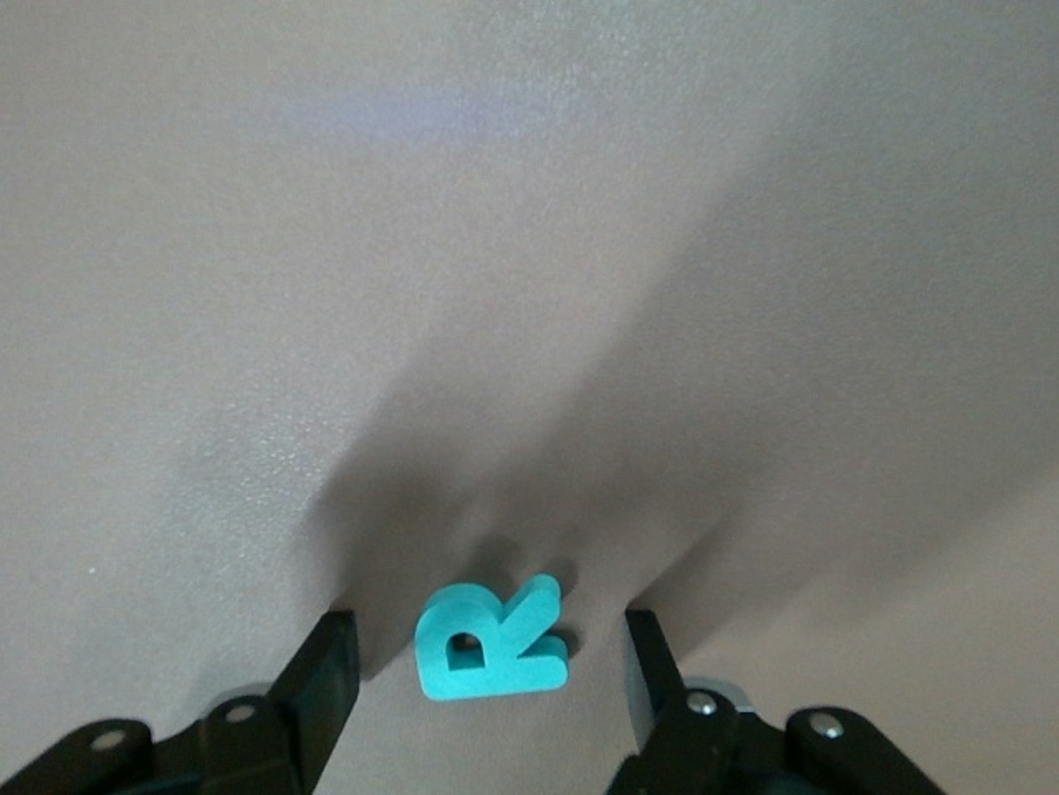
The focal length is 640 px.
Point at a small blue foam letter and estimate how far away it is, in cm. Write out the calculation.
Pixel: (517, 658)
Opposite edges: (415, 647), (545, 632)
Apparent span = √((545 - 415)² + (647 - 632)²) = 131 px
Physical span ≈ 3.0 cm
Depth = focal length · physical span / apparent span = 640 · 3.0 / 131 = 14.7 cm
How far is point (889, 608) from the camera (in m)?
0.152
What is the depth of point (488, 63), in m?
0.126
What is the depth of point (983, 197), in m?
0.132
